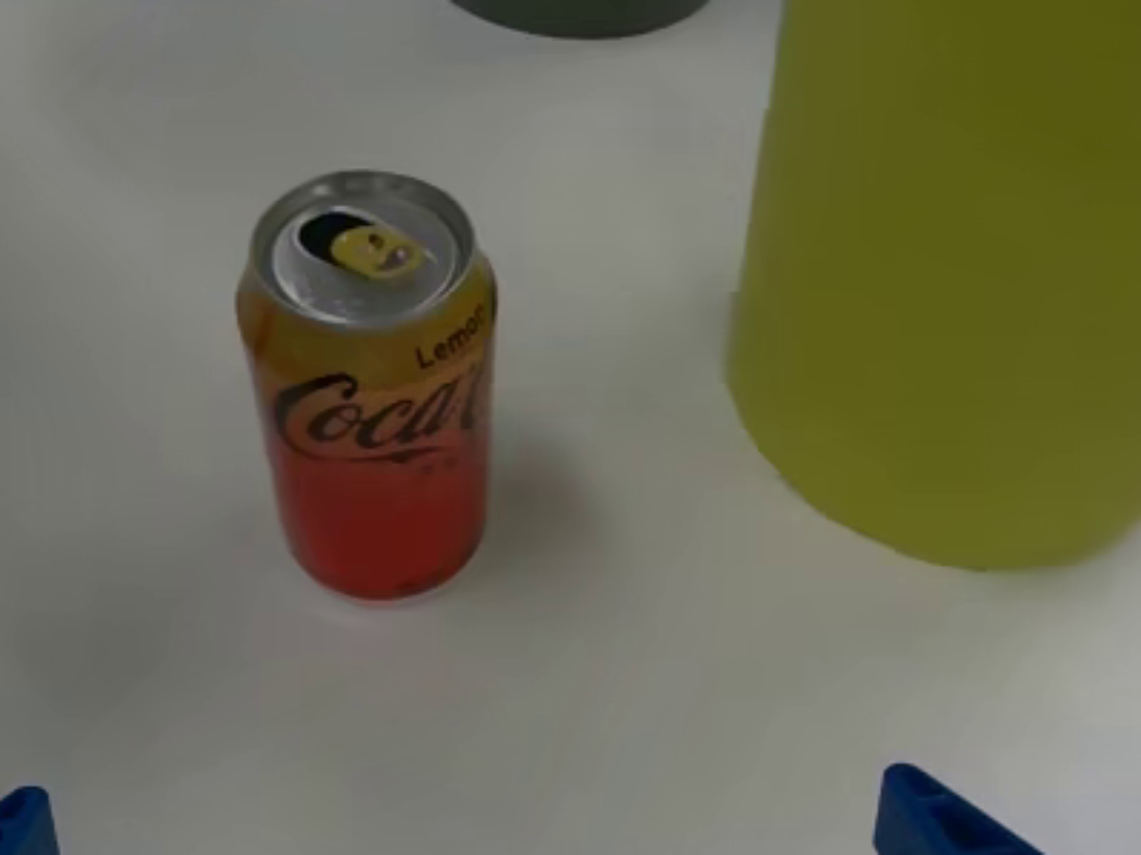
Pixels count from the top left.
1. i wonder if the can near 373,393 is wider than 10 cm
no
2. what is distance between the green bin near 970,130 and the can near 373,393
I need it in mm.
It comes to 148 mm.
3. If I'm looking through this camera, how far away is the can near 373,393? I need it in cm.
It's roughly 26.6 cm from the lens.
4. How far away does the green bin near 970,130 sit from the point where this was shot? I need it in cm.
Estimated at 25.1 cm.
